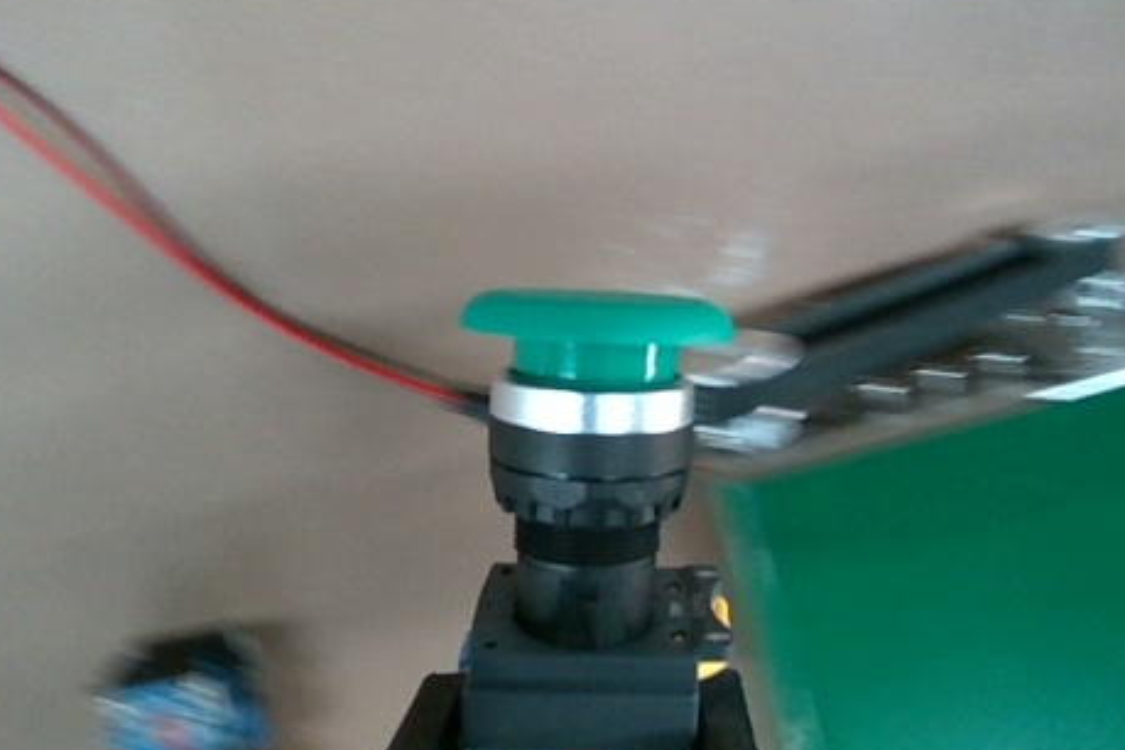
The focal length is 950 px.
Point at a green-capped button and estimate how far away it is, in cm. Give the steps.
Pixel: (594, 341)
Edges: (594, 388), (598, 292)
Apparent size = sqrt((598 - 594)^2 + (388 - 292)^2) = 96 px
Real size ≈ 1.2 cm
Distance = focal length * real size / apparent size = 950 * 1.2 / 96 = 11.9 cm
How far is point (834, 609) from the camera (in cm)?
23.6
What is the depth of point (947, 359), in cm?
22.7
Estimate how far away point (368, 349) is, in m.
0.272
